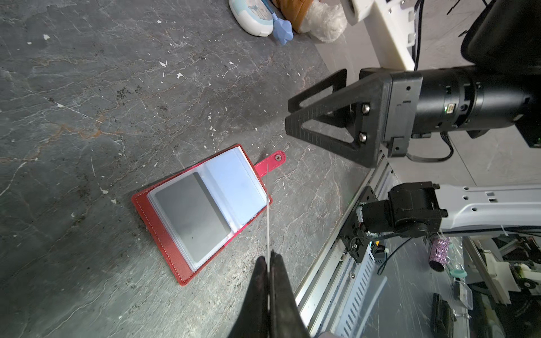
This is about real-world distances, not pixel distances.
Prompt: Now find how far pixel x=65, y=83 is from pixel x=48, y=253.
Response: 0.159 metres

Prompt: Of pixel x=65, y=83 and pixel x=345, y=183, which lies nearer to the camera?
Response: pixel x=65, y=83

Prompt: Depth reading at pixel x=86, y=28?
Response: 0.230 metres

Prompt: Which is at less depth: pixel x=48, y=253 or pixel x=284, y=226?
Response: pixel x=48, y=253

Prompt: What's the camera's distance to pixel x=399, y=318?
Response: 0.410 metres

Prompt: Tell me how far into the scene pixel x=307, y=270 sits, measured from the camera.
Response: 0.310 metres

